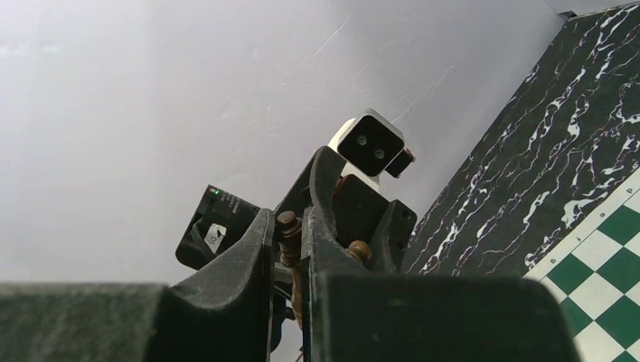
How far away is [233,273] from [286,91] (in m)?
0.620

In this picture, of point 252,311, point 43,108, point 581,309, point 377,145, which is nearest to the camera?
point 252,311

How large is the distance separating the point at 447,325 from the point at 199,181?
0.678 m

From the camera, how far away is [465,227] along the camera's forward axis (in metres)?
0.616

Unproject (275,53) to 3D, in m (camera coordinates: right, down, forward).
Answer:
(-0.076, -0.217, 0.661)

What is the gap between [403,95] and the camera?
726 millimetres

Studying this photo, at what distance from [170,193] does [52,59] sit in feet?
0.900

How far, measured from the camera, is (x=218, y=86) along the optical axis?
2.134 feet

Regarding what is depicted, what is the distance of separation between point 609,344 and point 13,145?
811 millimetres

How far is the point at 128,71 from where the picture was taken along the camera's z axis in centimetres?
61.6

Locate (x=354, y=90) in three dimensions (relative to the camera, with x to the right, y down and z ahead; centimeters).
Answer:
(6.2, -16.3, 70.4)

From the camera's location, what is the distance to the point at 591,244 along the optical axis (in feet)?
1.412

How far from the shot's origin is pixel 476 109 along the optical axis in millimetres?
763

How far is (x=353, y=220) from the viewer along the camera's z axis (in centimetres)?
27.6

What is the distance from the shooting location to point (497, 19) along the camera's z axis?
0.739m

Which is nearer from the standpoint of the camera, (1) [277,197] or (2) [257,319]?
(2) [257,319]

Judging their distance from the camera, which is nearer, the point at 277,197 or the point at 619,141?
the point at 619,141

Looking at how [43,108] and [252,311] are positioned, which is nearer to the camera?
[252,311]

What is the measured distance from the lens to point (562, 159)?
536 mm

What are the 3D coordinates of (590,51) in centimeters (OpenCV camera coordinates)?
(42.6, -20.5, 61.6)

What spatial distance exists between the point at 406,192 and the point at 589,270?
14.67 inches

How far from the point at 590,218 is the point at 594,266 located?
0.063 metres

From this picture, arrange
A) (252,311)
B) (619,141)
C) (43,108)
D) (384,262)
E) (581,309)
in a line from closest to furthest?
(252,311), (384,262), (581,309), (619,141), (43,108)
